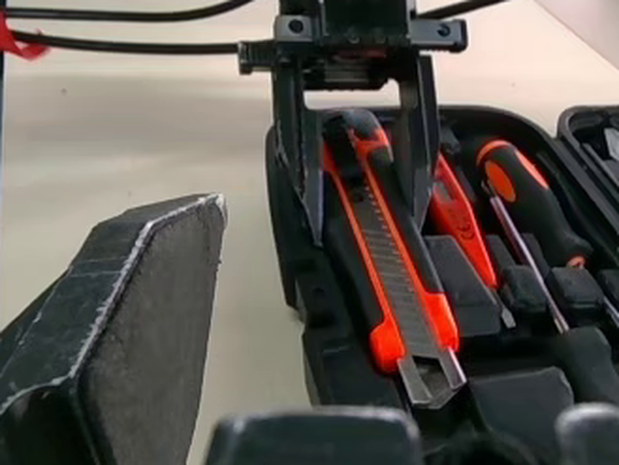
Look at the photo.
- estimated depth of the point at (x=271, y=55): 271 mm
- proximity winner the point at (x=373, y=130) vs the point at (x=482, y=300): The point at (x=482, y=300)
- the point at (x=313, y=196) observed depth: 275 mm
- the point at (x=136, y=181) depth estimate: 333 mm
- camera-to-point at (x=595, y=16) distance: 574 mm
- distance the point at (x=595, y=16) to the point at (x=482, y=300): 414 mm
